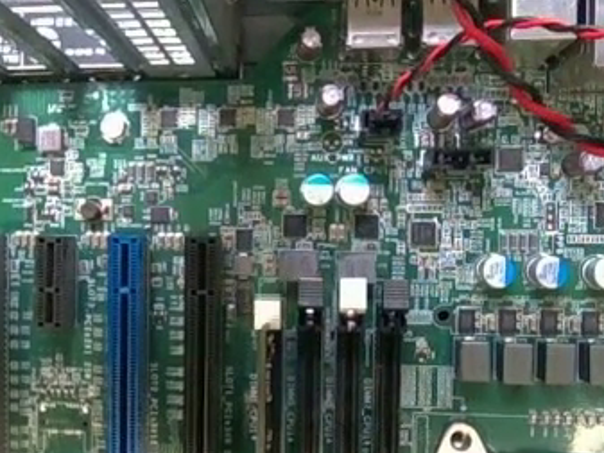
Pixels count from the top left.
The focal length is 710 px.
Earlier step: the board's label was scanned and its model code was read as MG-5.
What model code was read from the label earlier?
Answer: The model code read earlier was MG-5.
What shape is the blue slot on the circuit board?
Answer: The blue slot is a long, narrow rectangle.
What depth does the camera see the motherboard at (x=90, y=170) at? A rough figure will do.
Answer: 8 inches or so.
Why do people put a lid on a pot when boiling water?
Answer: A lid keeps heat in, so the water boils faster.
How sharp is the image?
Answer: The image is a little soft, so the fine print on the board is hard to read.
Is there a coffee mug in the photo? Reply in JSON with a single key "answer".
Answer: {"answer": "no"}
